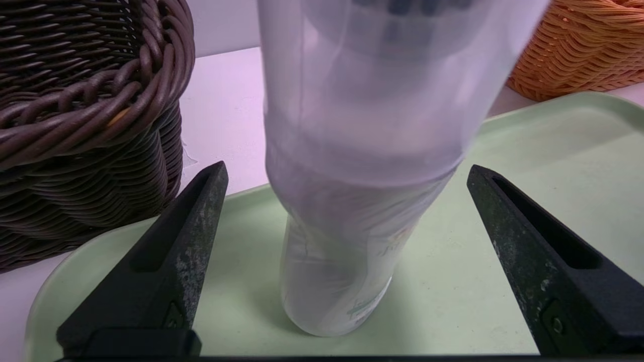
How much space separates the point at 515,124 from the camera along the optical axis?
0.771 ft

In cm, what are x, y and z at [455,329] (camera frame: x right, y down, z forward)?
(6.1, 6.6, 14.7)

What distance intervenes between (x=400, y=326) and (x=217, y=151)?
0.500 feet

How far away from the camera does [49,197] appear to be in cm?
11.4

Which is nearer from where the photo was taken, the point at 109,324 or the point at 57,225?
the point at 109,324

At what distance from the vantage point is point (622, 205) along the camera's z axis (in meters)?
0.193

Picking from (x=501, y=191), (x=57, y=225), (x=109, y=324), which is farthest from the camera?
(x=57, y=225)

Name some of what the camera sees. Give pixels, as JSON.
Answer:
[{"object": "clear-white bottle", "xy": [347, 251]}]

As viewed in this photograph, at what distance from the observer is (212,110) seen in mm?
241

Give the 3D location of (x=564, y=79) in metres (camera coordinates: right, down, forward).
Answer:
(0.173, -0.074, 0.228)

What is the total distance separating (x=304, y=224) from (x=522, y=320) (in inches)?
5.38

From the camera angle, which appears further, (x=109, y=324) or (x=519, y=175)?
(x=519, y=175)

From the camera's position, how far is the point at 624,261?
17.0 cm

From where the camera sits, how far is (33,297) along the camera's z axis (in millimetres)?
151

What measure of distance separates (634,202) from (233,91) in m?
0.280

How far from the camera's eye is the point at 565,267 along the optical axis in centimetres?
7.4

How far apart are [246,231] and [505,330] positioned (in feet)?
0.441

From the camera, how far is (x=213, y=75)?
269 mm
